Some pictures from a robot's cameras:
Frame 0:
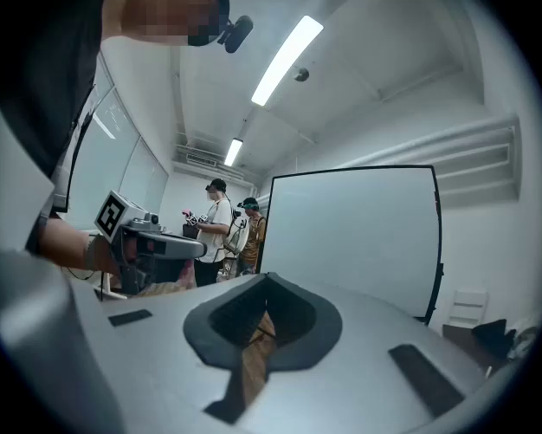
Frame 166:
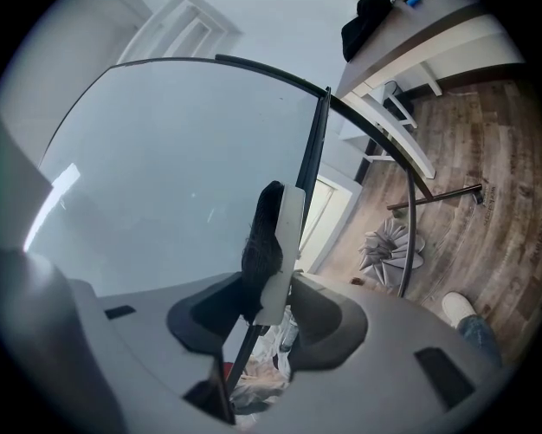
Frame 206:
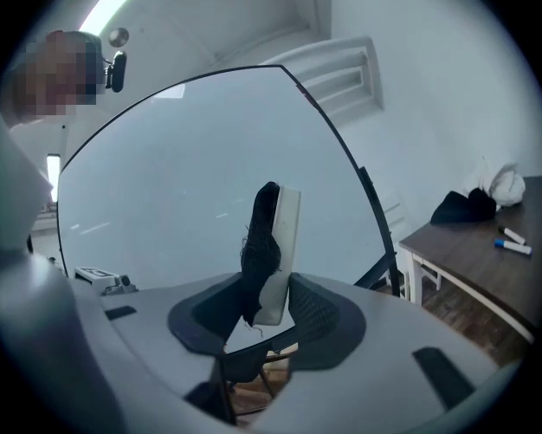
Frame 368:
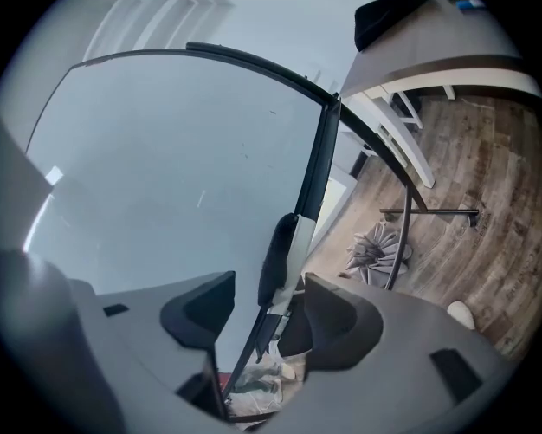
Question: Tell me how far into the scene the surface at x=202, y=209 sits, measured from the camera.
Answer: 16 cm

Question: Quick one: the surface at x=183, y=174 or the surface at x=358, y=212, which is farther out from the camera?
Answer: the surface at x=358, y=212

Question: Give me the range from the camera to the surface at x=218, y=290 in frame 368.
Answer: 7 cm

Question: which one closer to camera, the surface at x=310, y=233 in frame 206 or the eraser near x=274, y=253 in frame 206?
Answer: the eraser near x=274, y=253 in frame 206

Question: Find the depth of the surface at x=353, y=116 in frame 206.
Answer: 94 cm

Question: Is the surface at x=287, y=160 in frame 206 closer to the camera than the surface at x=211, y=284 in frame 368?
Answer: no

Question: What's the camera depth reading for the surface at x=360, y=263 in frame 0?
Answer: 67 cm

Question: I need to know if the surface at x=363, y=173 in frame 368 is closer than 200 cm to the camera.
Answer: yes

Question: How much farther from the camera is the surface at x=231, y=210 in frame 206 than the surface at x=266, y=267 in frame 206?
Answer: 21 cm

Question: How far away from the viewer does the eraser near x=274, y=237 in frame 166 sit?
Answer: 9 cm

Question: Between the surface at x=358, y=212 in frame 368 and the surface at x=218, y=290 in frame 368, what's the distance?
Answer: 119 cm

